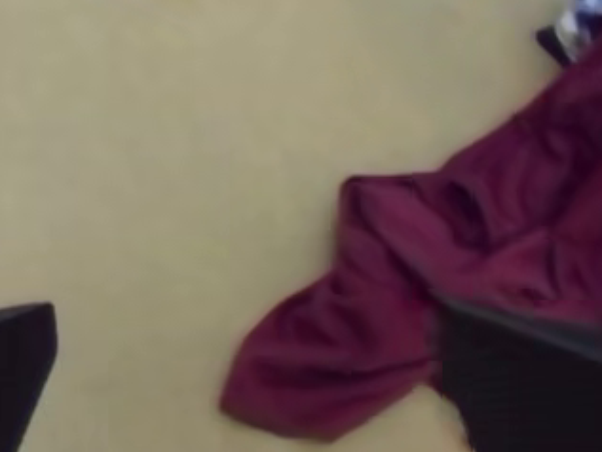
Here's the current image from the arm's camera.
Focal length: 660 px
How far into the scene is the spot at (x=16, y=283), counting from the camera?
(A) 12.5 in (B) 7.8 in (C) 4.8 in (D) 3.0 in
(A)
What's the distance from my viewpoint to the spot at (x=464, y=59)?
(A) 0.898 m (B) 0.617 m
(B)
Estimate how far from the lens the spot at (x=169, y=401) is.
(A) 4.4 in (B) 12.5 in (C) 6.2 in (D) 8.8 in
(B)
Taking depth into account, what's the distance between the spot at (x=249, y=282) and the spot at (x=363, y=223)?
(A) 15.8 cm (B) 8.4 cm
(B)
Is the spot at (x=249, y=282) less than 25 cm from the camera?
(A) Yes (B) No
(B)
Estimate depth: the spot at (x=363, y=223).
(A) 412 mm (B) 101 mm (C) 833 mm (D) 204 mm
(A)
